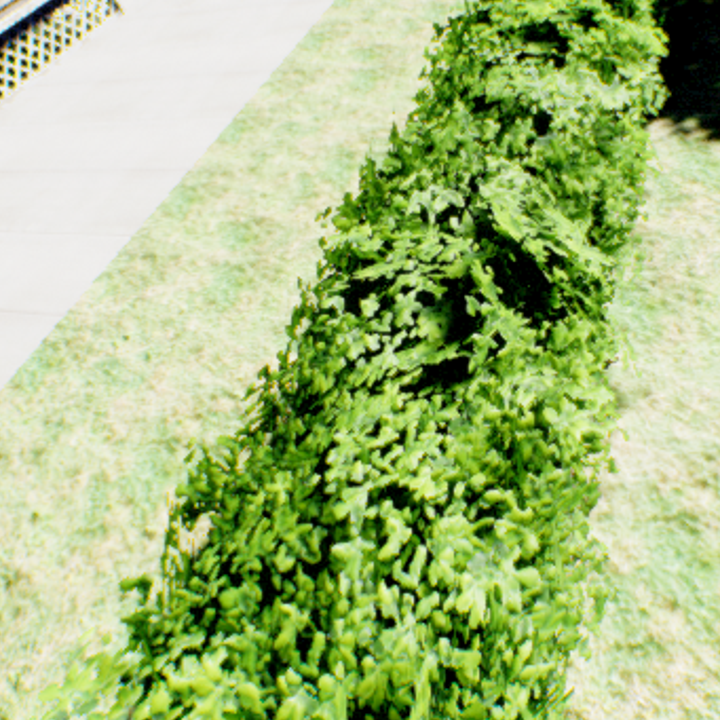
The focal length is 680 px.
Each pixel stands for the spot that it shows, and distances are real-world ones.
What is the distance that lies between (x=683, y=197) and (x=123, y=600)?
563 centimetres

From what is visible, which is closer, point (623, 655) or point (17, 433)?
point (623, 655)

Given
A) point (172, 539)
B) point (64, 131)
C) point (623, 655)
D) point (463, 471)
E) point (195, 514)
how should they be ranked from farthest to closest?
point (64, 131), point (623, 655), point (195, 514), point (172, 539), point (463, 471)

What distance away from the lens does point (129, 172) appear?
9295 mm

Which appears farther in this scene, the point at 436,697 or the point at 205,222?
the point at 205,222

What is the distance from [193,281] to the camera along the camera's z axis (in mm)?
7315

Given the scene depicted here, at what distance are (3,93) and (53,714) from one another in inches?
504

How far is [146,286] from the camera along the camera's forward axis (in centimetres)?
751

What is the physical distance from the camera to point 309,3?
11647mm

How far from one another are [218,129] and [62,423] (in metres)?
4.73

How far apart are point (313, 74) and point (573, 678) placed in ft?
28.2

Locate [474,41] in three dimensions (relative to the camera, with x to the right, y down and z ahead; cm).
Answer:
(81, -227, 449)

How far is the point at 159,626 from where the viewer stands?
2.57 m

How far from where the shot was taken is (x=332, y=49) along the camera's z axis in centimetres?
1013

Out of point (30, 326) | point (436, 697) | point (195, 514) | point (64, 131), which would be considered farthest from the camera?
point (64, 131)

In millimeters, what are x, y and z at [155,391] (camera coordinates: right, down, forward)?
(-1753, 229, 6427)

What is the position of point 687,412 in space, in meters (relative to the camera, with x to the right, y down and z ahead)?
(2.33, 0.37, 4.57)

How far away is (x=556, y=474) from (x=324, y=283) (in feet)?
5.43

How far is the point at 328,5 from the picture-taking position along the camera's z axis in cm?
1135

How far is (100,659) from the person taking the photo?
260cm

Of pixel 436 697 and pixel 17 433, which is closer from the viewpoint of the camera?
pixel 436 697

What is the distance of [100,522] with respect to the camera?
5.68 metres

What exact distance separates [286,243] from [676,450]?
176 inches
